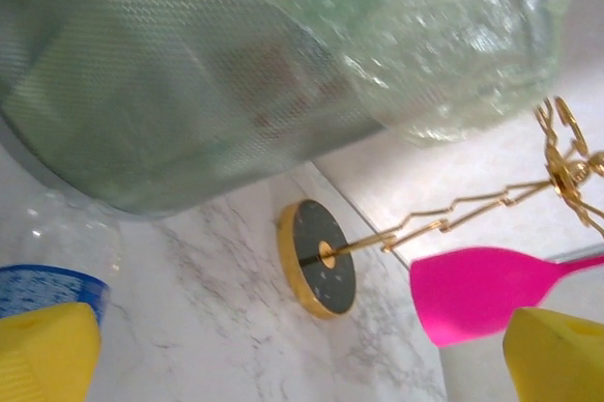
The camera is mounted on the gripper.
- Distance between end-effector fingertips and the blue label? A rough figure will do.
- 16 centimetres
